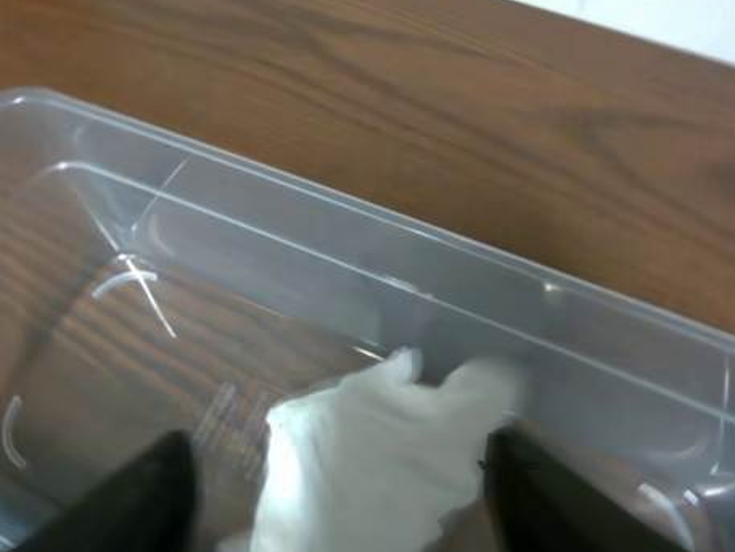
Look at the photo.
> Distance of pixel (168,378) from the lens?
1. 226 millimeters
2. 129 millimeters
1
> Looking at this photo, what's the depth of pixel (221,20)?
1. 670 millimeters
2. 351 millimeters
2
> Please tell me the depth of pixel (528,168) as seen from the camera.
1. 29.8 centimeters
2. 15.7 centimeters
1
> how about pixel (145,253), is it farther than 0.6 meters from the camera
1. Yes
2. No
2
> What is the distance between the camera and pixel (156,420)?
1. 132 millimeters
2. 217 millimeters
2
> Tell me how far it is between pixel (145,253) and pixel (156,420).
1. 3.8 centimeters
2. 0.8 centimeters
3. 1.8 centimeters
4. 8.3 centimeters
4
